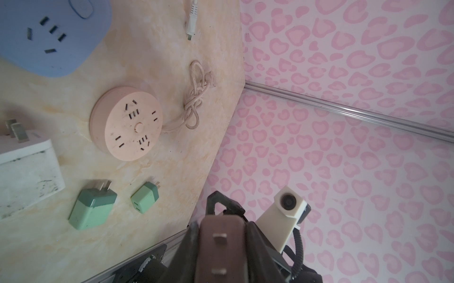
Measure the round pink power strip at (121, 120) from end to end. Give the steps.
Actual span: about 9.9 cm
Endpoints: (93, 109), (158, 136)
Span in the image = sqrt((158 - 93)^2 + (136 - 109)^2) = 70 px
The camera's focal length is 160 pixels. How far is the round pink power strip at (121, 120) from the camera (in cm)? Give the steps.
Distance = focal length * actual span / span in the image = 160 * 9.9 / 70 = 22.6 cm
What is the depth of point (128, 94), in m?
0.20
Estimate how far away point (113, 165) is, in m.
0.25
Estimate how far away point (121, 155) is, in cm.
22.5
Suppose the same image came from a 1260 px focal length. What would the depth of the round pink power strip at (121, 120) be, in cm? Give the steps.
Distance = focal length * actual span / span in the image = 1260 * 9.9 / 70 = 178.2 cm
